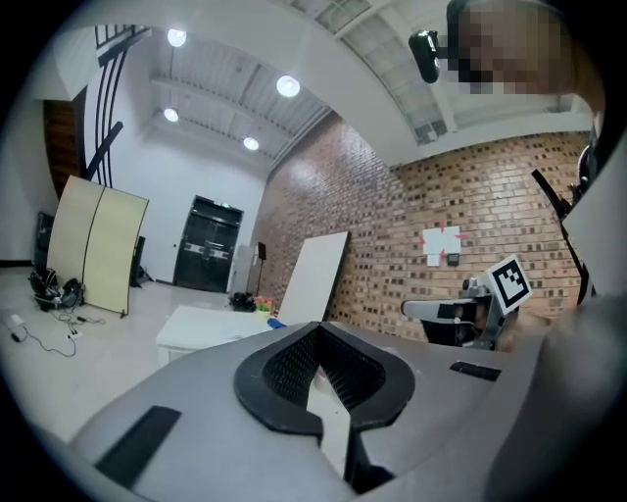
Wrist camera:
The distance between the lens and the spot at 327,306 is 58.5 inches.
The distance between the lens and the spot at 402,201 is 53.0 inches.
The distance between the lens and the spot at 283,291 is 106.9 inches.
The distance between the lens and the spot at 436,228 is 41.3 inches.
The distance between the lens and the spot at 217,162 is 188.9 inches.
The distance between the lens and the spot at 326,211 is 89.7 inches.
